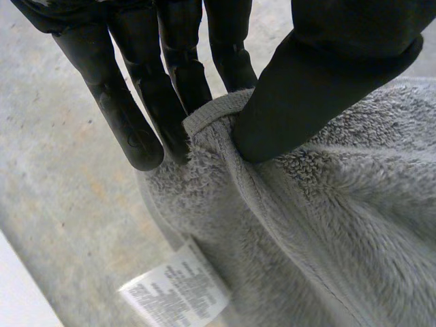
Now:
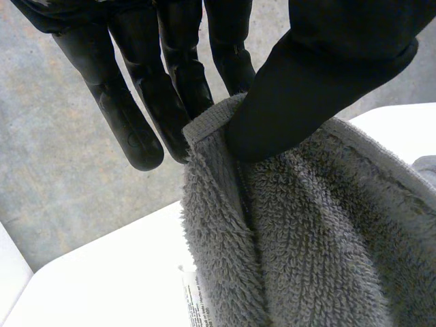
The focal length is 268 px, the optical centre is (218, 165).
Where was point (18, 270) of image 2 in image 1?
out of view
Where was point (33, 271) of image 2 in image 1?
out of view
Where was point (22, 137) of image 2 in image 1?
[129, 308]
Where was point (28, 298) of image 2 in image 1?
out of view
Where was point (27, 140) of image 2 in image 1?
[134, 310]
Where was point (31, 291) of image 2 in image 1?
out of view
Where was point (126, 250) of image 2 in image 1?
out of view
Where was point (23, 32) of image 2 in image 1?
[117, 206]
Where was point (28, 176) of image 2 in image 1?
out of view
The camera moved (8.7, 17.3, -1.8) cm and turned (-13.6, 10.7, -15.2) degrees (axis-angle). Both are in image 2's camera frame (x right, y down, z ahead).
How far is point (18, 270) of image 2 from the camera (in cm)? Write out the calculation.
In image 1: out of view, so can't triangulate
Depth ≈ 60.6 cm
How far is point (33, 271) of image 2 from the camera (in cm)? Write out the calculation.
In image 1: out of view, so can't triangulate
Depth ≈ 65.6 cm
